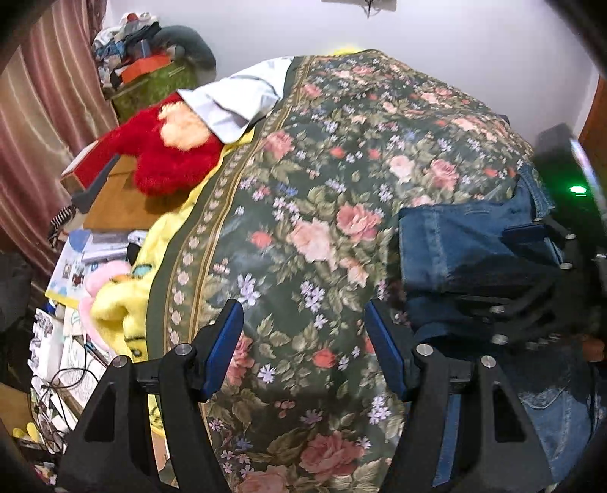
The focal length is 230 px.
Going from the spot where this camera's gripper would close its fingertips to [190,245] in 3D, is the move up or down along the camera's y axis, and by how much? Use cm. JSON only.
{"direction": "up", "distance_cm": 3.3}

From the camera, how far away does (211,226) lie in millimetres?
223

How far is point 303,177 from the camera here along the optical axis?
299mm

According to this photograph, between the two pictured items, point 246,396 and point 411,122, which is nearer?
point 246,396

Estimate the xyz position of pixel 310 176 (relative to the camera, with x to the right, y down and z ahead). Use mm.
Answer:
(8, -91, 305)

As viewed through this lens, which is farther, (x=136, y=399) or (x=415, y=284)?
(x=415, y=284)

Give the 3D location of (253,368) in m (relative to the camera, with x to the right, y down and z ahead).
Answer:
(-0.042, 0.102, 0.167)

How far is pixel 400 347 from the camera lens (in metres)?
0.076

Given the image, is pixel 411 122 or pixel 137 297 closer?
pixel 137 297

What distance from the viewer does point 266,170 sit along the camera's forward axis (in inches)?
11.04

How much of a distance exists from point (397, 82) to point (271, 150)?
1.607ft

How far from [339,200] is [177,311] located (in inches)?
8.95

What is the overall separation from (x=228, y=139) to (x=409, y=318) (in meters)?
0.419

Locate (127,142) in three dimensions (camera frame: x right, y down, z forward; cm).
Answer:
(-33.5, -19.3, 31.4)

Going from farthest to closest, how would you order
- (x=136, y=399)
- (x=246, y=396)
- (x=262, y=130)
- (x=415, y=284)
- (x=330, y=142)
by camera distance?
(x=262, y=130), (x=330, y=142), (x=415, y=284), (x=246, y=396), (x=136, y=399)

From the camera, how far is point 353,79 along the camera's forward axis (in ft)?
1.615

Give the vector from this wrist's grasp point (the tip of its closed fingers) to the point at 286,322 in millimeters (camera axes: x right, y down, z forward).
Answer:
(-15, 33, 61)

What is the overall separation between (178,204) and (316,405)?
0.389 meters

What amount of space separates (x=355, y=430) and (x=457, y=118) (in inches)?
20.57

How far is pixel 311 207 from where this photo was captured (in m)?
0.267

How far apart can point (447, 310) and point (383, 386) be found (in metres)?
0.099

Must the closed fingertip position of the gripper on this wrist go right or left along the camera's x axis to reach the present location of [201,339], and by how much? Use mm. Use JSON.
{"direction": "left", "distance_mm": 41}

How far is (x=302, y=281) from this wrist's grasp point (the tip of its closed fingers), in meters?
0.085

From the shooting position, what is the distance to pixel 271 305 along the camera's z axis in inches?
7.61

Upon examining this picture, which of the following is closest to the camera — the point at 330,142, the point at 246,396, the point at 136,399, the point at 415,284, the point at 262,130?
the point at 136,399

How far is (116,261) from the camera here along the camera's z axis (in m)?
0.363

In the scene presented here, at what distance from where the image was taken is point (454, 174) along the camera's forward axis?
0.297m
